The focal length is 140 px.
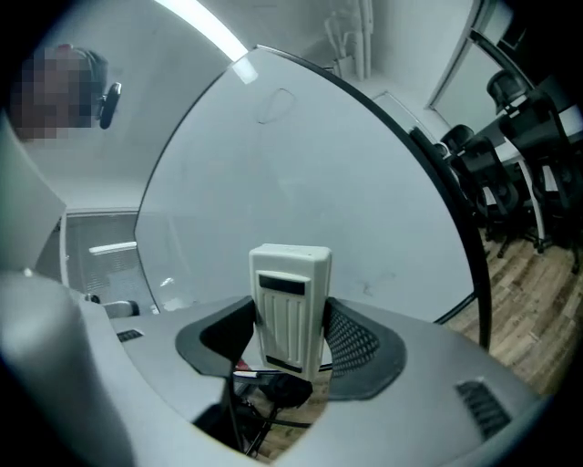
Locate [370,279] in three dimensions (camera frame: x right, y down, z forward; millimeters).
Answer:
(132, 83, 208)

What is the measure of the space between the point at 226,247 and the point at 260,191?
0.153m

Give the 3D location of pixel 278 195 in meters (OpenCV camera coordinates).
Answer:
(-0.026, -0.065, 0.249)

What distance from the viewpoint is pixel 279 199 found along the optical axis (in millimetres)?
249

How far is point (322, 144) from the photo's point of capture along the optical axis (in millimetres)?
217

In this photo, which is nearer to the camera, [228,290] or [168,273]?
[228,290]

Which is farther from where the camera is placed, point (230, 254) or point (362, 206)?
point (230, 254)

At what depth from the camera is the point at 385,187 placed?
19.0 centimetres

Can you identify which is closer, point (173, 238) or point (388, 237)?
point (388, 237)

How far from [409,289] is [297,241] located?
0.220 metres

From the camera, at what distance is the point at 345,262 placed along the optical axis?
0.220 metres

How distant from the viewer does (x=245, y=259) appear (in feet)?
0.933

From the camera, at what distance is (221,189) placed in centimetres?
29.5

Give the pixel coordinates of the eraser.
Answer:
(290, 306)

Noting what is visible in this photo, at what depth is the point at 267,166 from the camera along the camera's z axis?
25.3 cm

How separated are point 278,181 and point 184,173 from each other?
1.113 ft

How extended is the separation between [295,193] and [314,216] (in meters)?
0.053

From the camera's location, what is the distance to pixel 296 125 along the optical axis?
0.746 ft
